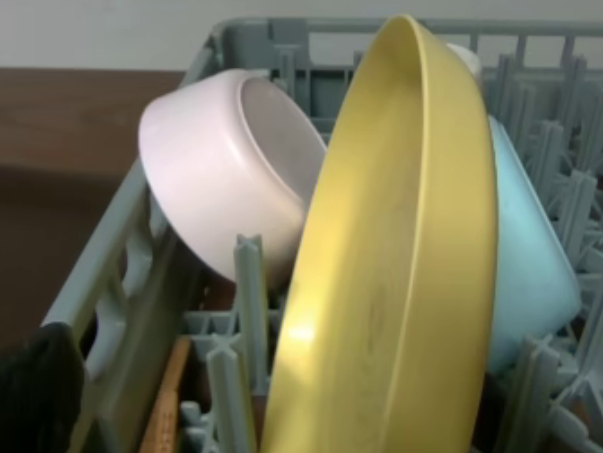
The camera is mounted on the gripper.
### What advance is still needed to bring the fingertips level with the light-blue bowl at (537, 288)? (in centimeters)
11.1 centimeters in the pointing direction.

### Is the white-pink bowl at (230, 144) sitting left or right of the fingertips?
Left.

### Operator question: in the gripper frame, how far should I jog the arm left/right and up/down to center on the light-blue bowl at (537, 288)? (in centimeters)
It's 6.9 centimeters right and 6.7 centimeters down in the gripper's frame.

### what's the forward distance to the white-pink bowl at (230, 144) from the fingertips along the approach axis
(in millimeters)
It's 173 millimeters.

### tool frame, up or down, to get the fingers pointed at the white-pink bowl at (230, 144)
In the gripper frame, the vertical direction toward the white-pink bowl at (230, 144) is down.

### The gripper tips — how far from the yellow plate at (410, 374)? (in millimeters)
Around 9 millimeters to the yellow plate at (410, 374).

